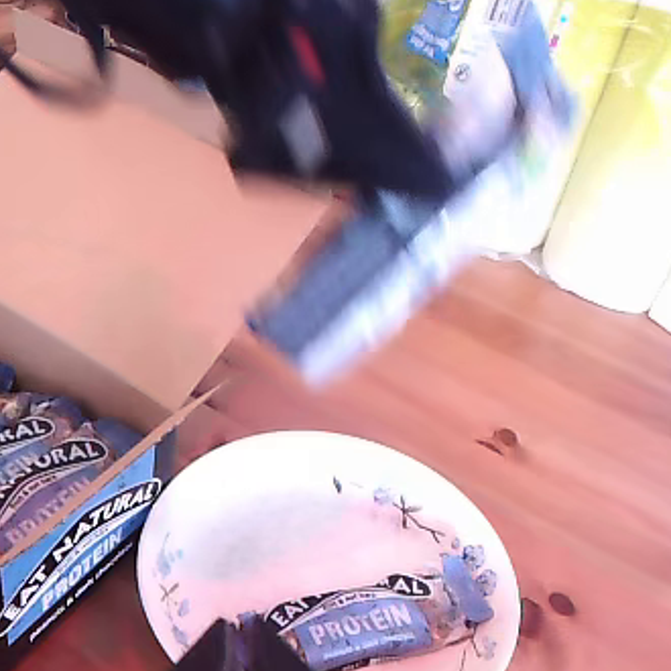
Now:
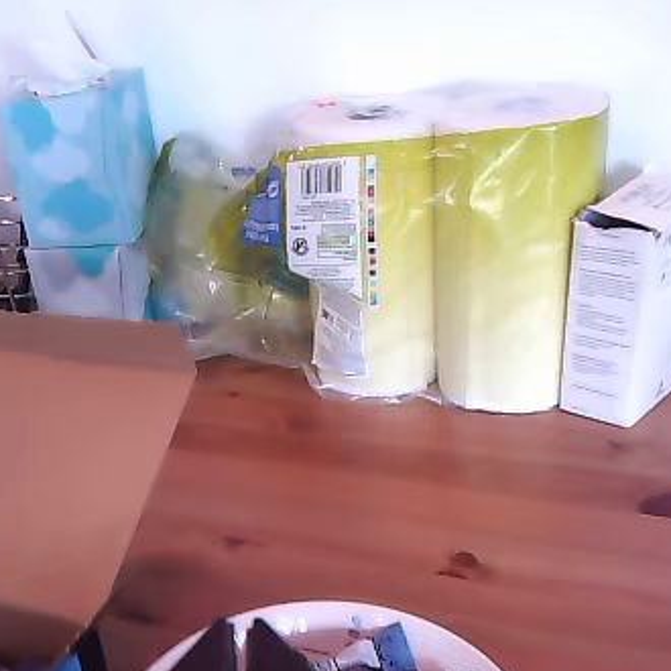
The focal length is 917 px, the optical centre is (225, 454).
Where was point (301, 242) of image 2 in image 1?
[465, 69]
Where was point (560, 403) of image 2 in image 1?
[649, 311]
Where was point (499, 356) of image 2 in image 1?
[611, 248]
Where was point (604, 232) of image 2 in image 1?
out of view
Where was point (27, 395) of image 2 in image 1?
[163, 167]
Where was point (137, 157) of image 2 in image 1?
out of view
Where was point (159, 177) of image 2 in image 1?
out of view
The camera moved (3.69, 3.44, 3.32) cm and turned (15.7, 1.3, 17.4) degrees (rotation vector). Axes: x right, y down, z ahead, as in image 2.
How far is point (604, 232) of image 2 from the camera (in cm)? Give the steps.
Match in image 1: out of view, so can't triangulate
Depth by eye ≈ 60.9 cm
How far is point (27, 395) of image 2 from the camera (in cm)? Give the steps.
Match in image 1: (163, 167)
Lens distortion: small
Corrected for the turn = (163, 167) rotated by (-15.7, -1.3, -17.4) degrees = (103, 456)
Disparity in x = 103 - 27 = 76 px
Pixels from centre = 103 - 225 = -122 px
Depth = (focal length * move right - pixels from centre * move ahead) / disparity = (917 * 3.69 - (-122) * 3.32) / 76 = (3383.73 - (-405.04)) / 76 = 3788.77 / 76 = 49.9 cm
